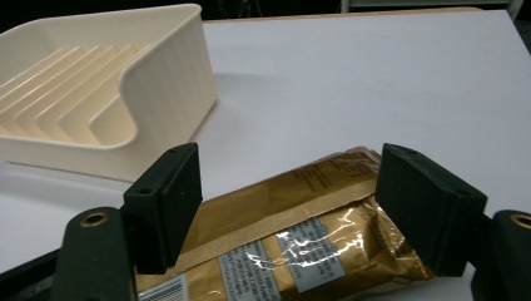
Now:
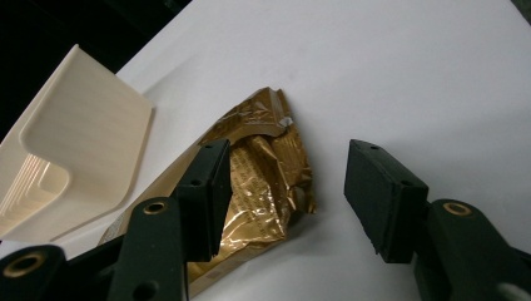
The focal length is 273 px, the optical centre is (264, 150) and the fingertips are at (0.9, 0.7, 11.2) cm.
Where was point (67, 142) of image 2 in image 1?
[150, 98]
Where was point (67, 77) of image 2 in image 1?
[180, 34]
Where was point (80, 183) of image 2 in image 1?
[137, 145]
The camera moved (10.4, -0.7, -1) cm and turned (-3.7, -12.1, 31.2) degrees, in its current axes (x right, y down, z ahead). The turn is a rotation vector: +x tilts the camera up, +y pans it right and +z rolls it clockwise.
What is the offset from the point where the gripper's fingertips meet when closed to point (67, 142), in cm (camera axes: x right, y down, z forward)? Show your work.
Match in image 1: (150, 98)
Lens distortion: small
With the camera's turn undone = (150, 98) rotated by (3.7, 12.1, -31.2) degrees = (196, 133)
Disparity in x = 196 - 67 = 129 px
Pixels from centre = 196 - 264 = -68 px
Depth = (focal length · move right - pixels from centre · move ahead) / disparity = (273 · 10.4 - (-68) · (-1)) / 129 = (2839.2 - 68) / 129 = 2771.2 / 129 = 21.5 cm
Right of the camera ≈ -15.8 cm
Down from the camera ≈ -0.6 cm
From the fingertips = (right, down, depth) - fingertips = (-15.8, -0.6, 21.5) - (0.9, 0.7, 11.2) = (-16.7, -1.3, 10.3) cm
Between the fingers? no
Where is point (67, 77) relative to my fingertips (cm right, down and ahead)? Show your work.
Match in image 1: (180, 34)
Lens distortion: small
With the camera's turn undone = (180, 34) rotated by (3.7, 12.1, -31.2) degrees = (186, 65)
Disparity in x = 186 - 67 = 119 px
Pixels from centre = 186 - 264 = -78 px
Depth = (focal length · move right - pixels from centre · move ahead) / disparity = (273 · 10.4 - (-78) · (-1)) / 119 = (2839.2 - 78) / 119 = 2761.2 / 119 = 23.2 cm
Right of the camera ≈ -17.0 cm
Down from the camera ≈ -6.3 cm
From the fingertips = (right, down, depth) - fingertips = (-17.0, -6.3, 23.2) - (0.9, 0.7, 11.2) = (-17.9, -7.0, 12.0) cm
Between the fingers? no
